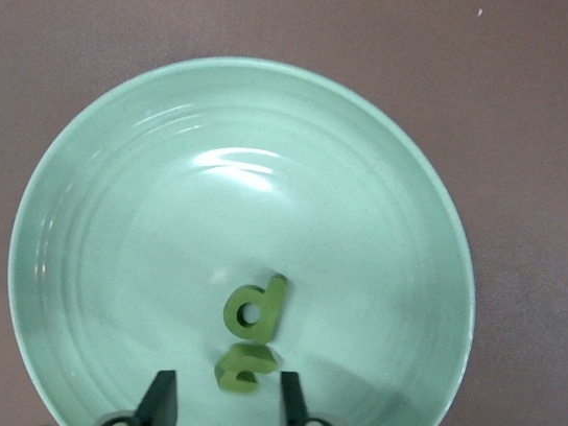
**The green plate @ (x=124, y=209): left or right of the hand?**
Left.

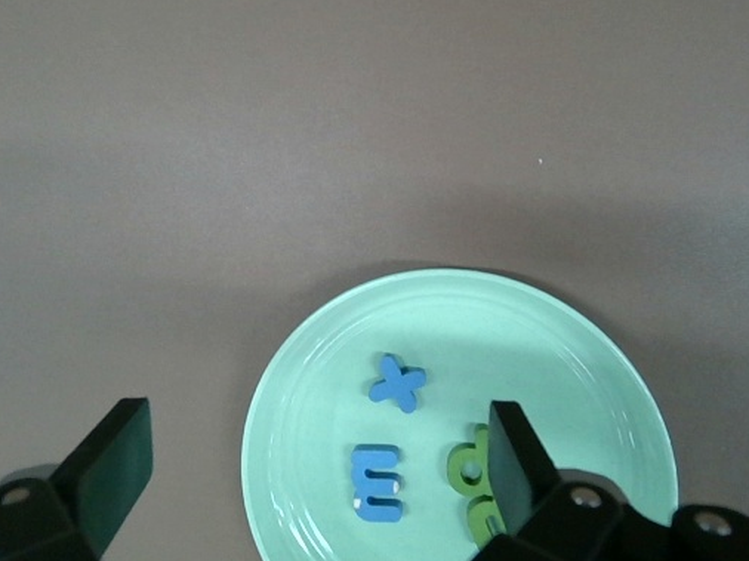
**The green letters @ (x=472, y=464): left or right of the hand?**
Right.

